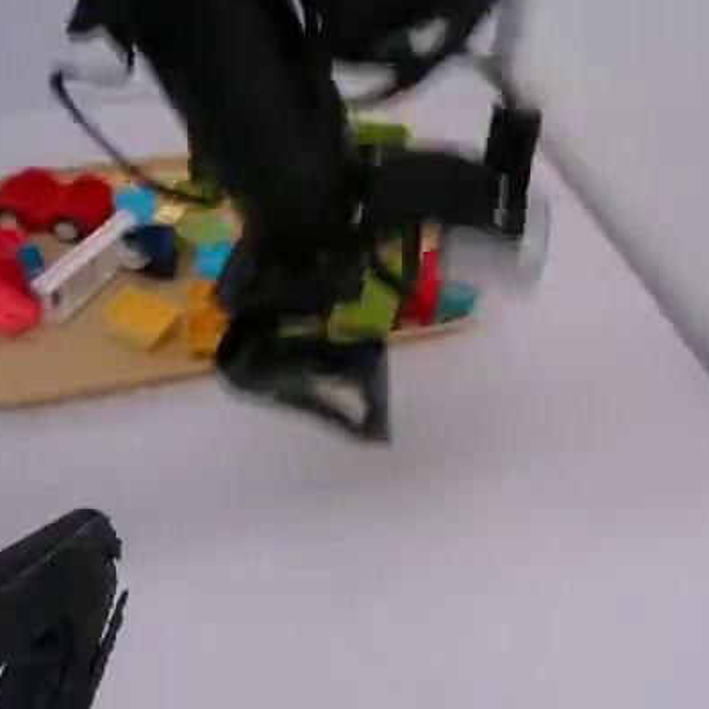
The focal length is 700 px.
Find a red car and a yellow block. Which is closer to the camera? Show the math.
Red car: pixel (54, 202), depth ≈ 57.7 cm
Yellow block: pixel (143, 316), depth ≈ 51.3 cm
Comparison: 51.3 < 57.7
Closer: yellow block
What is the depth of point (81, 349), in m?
0.51
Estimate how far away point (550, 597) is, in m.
0.43
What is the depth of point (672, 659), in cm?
41.3
